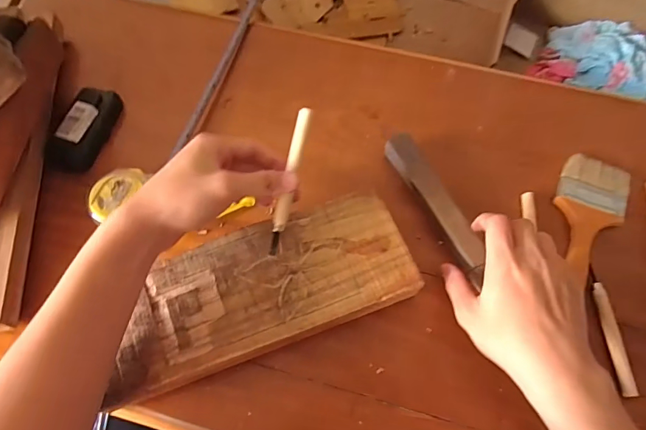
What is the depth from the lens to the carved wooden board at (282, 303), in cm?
39.2
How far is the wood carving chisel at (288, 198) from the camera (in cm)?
35.9
